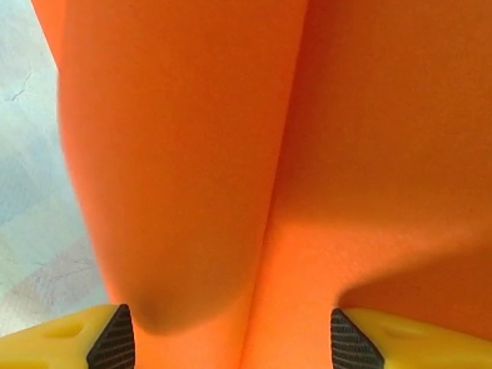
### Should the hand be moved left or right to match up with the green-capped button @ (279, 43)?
Not found

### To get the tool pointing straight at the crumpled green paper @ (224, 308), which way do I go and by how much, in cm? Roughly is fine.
No crumpled green paper in this image

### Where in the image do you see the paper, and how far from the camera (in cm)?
(435, 68), 6 centimeters

